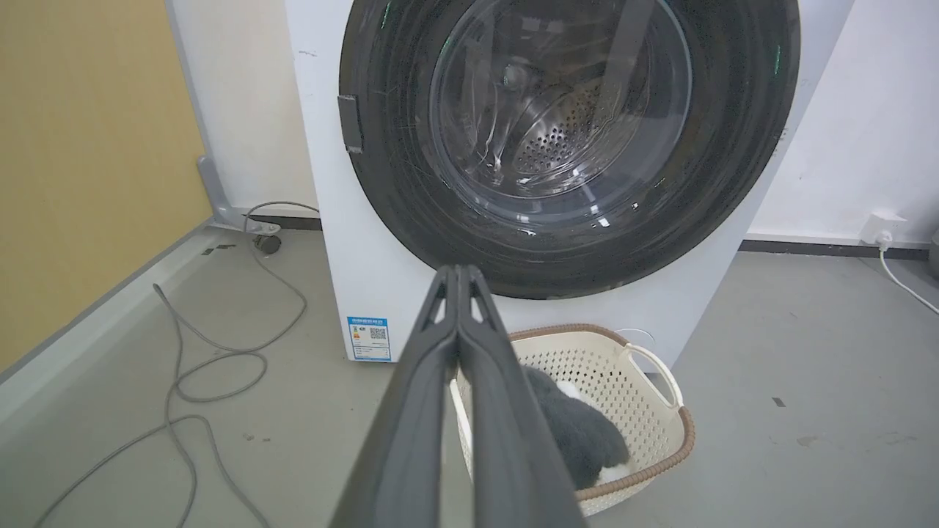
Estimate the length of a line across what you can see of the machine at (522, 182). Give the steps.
True span ≈ 59.4 cm
Edges: (315, 182), (769, 182)
Span in the image = 769 − 315 = 454 px
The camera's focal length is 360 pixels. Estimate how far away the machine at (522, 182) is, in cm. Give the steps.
Distance = focal length × true span ÷ span in the image = 360 × 59.4 ÷ 454 = 47.1 cm
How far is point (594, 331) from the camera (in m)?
0.59
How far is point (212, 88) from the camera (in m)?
0.90
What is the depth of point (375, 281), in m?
0.56
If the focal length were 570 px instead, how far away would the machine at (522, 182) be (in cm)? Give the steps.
Distance = focal length × true span ÷ span in the image = 570 × 59.4 ÷ 454 = 74.6 cm
